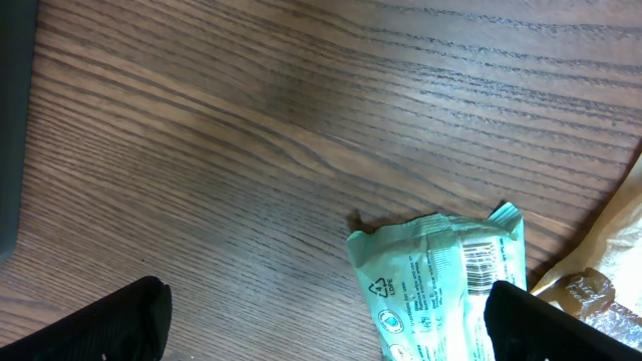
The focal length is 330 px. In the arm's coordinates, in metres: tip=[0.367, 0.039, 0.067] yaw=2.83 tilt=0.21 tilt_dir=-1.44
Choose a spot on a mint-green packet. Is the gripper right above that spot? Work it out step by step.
Mint-green packet: pixel (431, 261)
Going straight down, the gripper lands at: (333, 209)
Offset right in the image ≈ 0.046 m
Offset up in the image ≈ -0.016 m
Image right, in the arm's axes = (cos(yaw), sin(yaw)) = (cos(2.83), sin(2.83)) = (-0.952, 0.307)
Image up, in the arm's axes = (-sin(yaw), cos(yaw)) = (-0.307, -0.952)
Move = offset right × image right + offset up × image up = 0.046 × (-0.952, 0.307) + (-0.016) × (-0.307, -0.952) = (-0.039, 0.029) m
New position = tip + move = (0.367, 0.039) + (-0.039, 0.029) = (0.328, 0.068) m
Distance to move = √((-0.039)² + 0.029²) = 0.049 m
Lined up (within 0.02 m)? 0.049 ≥ 0.02, so no
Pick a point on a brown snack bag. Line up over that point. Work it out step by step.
Brown snack bag: pixel (592, 285)
Going straight down, the gripper lands at: (333, 209)
Offset right in the image ≈ 0.126 m
Offset up in the image ≈ -0.030 m
Image right, in the arm's axes = (cos(yaw), sin(yaw)) = (cos(2.83), sin(2.83)) = (-0.952, 0.307)
Image up, in the arm's axes = (-sin(yaw), cos(yaw)) = (-0.307, -0.952)
Move = offset right × image right + offset up × image up = 0.126 × (-0.952, 0.307) + (-0.030) × (-0.307, -0.952) = (-0.111, 0.067) m
New position = tip + move = (0.367, 0.039) + (-0.111, 0.067) = (0.256, 0.106) m
Distance to move = √((-0.111)² + 0.067²) = 0.130 m
Lined up before moving (within 0.02 m)? 0.130 ≥ 0.02, so no
